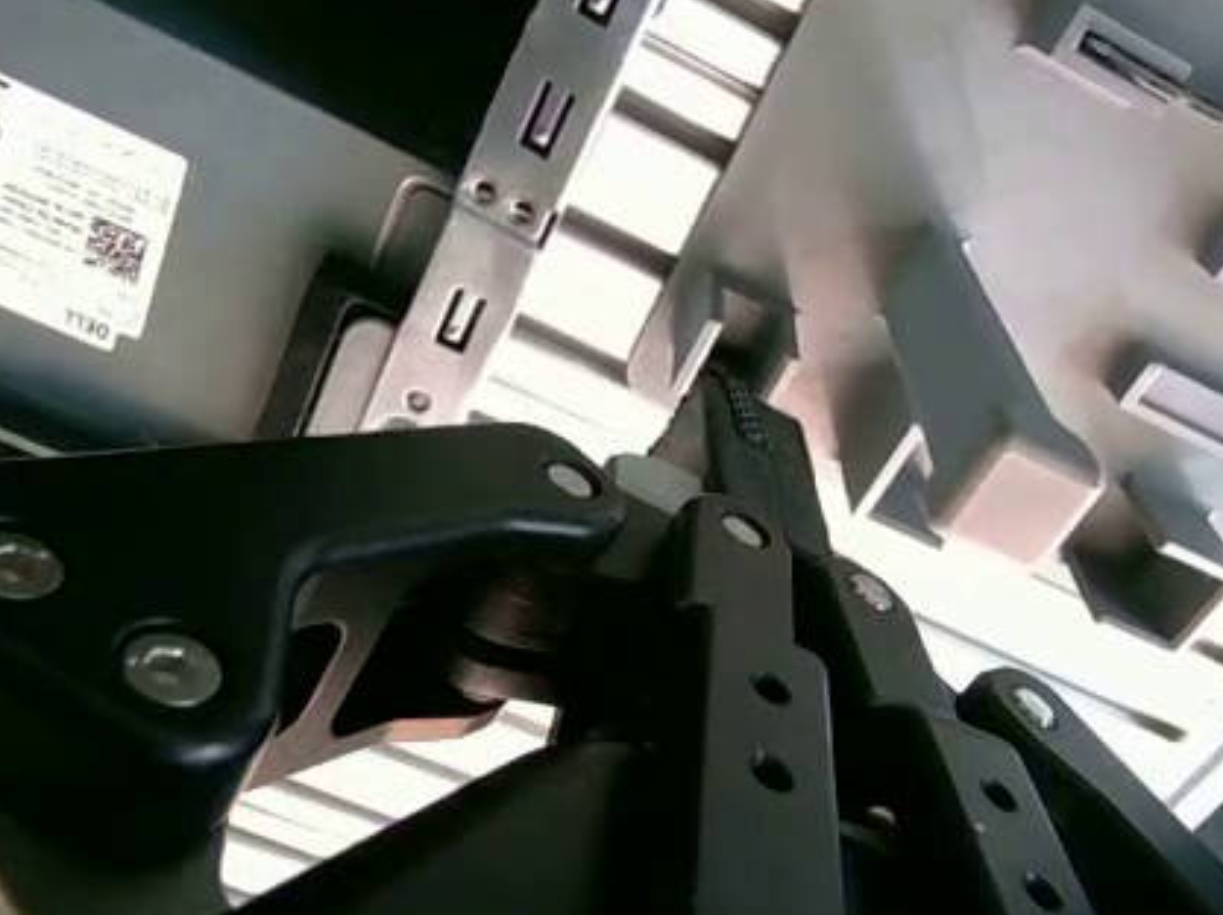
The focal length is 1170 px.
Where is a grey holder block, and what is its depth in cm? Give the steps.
Position in the image: (1162, 567)
Opposite edges: (1105, 622), (1201, 507)
Span in the image = sqrt((1201 - 1105)^2 + (622 - 507)^2) = 150 px
Physical span: about 5.2 cm
Distance = focal length * physical span / span in the image = 1170 * 5.2 / 150 = 40.6 cm
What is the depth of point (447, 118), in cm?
21.7
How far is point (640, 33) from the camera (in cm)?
17.3
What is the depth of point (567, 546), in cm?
11.0
